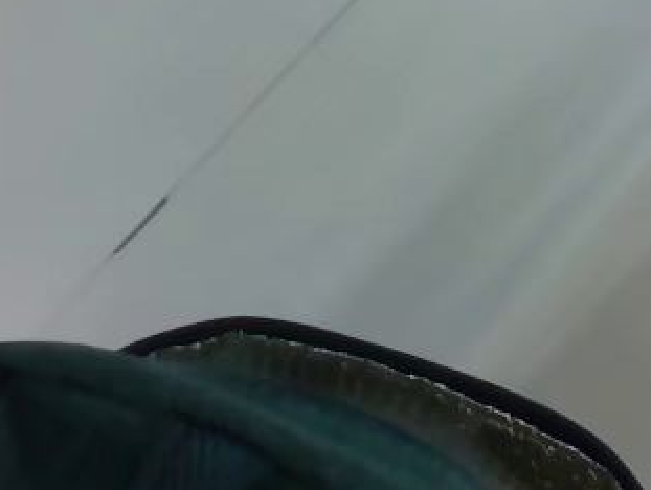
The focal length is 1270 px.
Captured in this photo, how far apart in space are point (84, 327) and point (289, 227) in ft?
0.539

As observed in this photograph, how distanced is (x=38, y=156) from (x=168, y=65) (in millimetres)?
77

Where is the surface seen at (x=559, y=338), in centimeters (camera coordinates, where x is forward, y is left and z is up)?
(170.7, -31.2, -12.4)

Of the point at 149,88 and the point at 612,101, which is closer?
the point at 149,88

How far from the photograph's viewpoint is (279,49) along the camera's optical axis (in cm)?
68.8

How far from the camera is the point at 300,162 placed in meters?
0.798

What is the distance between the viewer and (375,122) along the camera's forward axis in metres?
0.837

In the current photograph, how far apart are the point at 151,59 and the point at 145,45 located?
0.044ft

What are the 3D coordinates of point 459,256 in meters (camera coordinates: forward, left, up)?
(1.147, -0.120, -0.010)

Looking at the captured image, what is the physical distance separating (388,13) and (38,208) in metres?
0.241

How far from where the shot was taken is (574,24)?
96.1cm

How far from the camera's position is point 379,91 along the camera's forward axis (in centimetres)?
80.8

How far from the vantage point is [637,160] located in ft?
4.431

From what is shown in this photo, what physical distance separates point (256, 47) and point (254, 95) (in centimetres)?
4.0

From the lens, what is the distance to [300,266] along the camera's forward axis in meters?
0.914

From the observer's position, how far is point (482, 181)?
3.469ft

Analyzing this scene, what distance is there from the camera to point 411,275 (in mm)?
1091

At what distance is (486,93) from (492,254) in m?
0.314

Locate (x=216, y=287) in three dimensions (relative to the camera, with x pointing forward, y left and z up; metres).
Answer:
(0.842, 0.071, -0.028)
